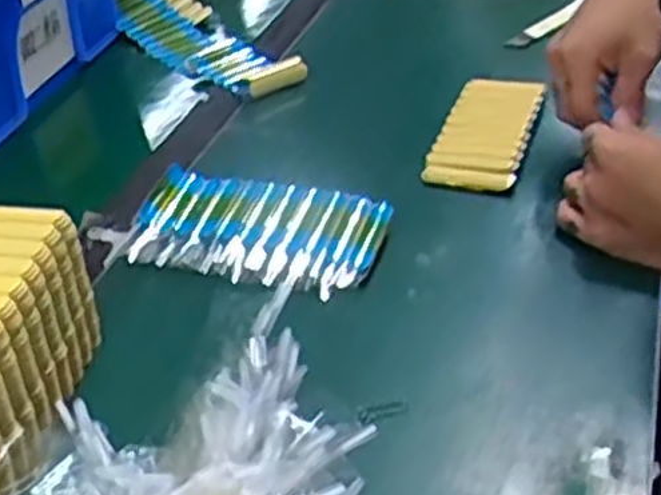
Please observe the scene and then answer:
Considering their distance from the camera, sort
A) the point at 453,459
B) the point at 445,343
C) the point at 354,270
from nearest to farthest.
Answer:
1. the point at 453,459
2. the point at 445,343
3. the point at 354,270

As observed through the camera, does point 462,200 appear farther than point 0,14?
No

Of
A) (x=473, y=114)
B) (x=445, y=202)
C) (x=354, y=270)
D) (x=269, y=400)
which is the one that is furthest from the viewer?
(x=473, y=114)

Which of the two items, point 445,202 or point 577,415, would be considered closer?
point 577,415

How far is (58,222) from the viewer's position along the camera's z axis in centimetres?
52.6

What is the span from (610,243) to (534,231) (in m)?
0.052

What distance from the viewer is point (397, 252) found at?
65.6 centimetres

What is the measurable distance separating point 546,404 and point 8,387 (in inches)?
11.16

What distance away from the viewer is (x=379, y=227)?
65.1cm

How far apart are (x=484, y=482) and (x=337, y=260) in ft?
0.638

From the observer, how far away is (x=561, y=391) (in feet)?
1.772

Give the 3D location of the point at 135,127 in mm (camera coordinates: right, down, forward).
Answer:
(-211, -130, 1027)

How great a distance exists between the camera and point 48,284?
507 mm

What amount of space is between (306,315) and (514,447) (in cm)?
15.0

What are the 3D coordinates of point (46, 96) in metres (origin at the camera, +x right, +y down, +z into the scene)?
(-0.273, -0.145, 0.904)

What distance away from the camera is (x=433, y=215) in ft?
2.289

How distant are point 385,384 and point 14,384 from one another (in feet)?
0.653

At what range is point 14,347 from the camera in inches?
18.47

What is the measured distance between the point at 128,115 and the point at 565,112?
1.589ft

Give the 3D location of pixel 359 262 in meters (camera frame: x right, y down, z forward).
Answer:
(0.019, 0.010, 0.631)

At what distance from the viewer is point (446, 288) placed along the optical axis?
2.046 feet

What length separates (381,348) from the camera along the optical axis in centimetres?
57.0

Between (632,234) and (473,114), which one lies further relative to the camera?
(473,114)
